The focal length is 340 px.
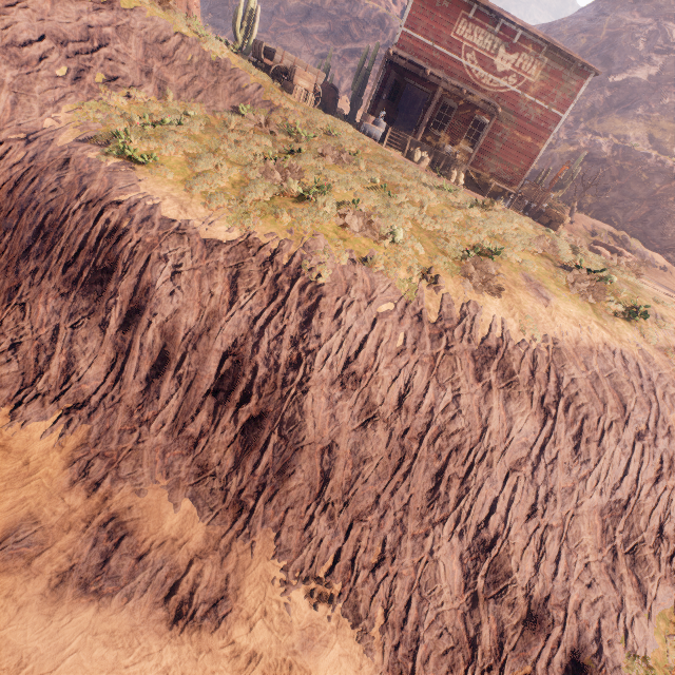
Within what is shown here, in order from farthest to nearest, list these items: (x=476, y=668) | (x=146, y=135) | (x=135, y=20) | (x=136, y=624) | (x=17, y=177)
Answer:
1. (x=135, y=20)
2. (x=146, y=135)
3. (x=17, y=177)
4. (x=476, y=668)
5. (x=136, y=624)

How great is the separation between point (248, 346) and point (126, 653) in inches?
211

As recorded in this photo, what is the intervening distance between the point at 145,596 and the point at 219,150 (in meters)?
11.5

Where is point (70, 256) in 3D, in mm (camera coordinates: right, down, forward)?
(-6133, -1851, 7742)

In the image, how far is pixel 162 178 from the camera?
8.75 metres

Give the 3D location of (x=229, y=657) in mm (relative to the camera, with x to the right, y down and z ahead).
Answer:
(-1827, 5409, 5703)

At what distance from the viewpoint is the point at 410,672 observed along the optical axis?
6.39 m

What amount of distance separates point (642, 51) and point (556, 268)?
4920 centimetres

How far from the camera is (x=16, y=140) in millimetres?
8992

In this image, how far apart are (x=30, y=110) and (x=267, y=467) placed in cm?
1175

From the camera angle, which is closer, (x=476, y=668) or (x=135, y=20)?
(x=476, y=668)

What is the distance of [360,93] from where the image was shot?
2419 centimetres

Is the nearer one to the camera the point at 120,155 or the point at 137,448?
the point at 137,448

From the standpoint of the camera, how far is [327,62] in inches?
973

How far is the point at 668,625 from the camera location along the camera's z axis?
7.05m

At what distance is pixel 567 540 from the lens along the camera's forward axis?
7383mm

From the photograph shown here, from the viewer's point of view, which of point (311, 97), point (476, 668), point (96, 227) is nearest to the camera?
point (476, 668)

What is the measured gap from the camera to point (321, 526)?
7.17 meters

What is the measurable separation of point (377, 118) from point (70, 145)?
13.4 metres

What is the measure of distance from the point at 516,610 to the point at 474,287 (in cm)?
724

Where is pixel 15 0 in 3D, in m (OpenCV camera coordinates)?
(-9.23, -9.65, 9.66)

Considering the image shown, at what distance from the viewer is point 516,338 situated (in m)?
8.30

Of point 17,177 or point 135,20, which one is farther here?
point 135,20
